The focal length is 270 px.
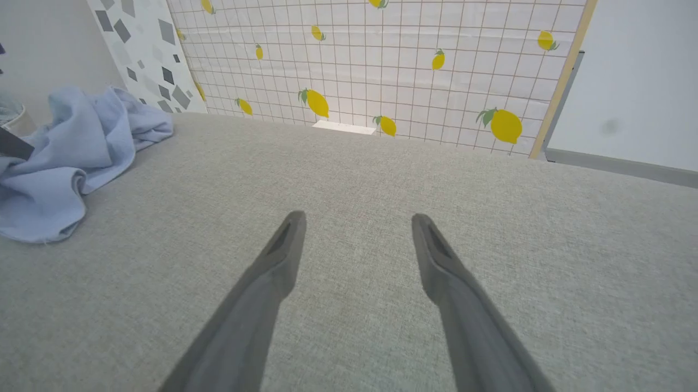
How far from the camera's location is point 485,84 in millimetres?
626

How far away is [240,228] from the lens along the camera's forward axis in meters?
0.202

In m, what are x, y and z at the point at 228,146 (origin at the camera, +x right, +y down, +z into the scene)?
(-0.144, -0.059, 0.320)

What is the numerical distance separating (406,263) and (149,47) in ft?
4.363

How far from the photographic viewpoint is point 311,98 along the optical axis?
0.855 m

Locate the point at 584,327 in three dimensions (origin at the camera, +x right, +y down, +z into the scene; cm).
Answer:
(12.1, 6.8, 13.5)

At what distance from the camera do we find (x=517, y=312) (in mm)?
143

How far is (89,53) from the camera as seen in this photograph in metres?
1.117

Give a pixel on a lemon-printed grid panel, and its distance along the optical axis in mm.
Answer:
[381, 65], 706 mm

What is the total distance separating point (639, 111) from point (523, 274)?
2.806 feet

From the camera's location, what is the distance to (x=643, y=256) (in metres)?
0.169

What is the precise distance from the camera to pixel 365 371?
123 millimetres

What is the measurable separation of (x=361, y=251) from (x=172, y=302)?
0.386ft

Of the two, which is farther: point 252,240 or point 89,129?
point 89,129

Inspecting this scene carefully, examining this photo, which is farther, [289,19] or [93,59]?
[93,59]

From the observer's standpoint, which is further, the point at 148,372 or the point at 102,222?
the point at 102,222

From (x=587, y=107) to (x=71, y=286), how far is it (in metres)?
1.027

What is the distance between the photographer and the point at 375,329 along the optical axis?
0.454 ft
